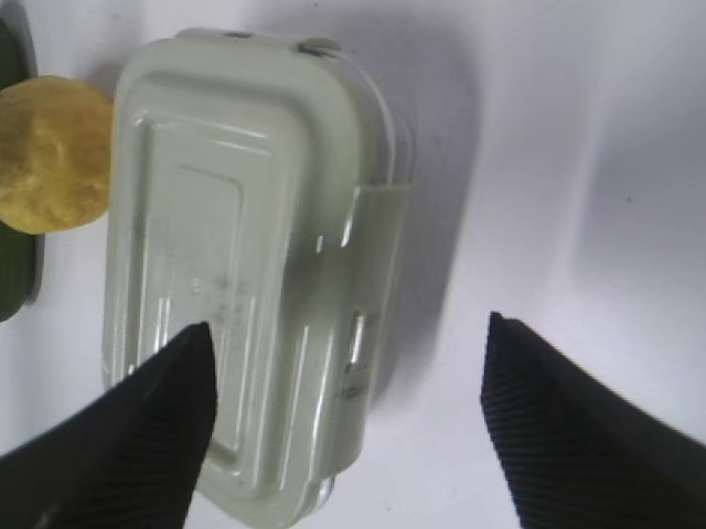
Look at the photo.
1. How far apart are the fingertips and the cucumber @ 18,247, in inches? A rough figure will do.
Approximately 11in
